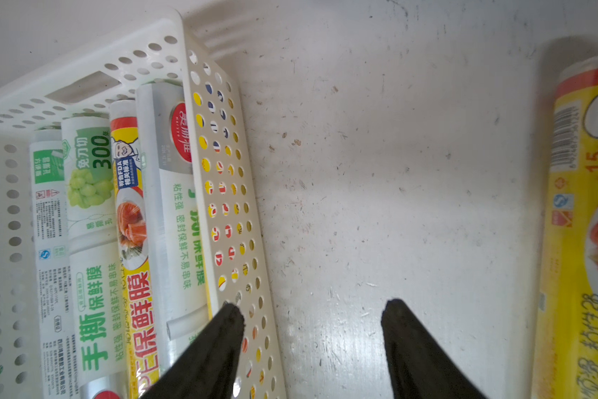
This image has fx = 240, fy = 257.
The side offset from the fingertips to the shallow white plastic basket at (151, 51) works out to 11.9 centimeters left.
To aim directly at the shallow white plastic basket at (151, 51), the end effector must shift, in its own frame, up.
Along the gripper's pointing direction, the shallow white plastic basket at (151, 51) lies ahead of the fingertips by 13.7 centimeters.
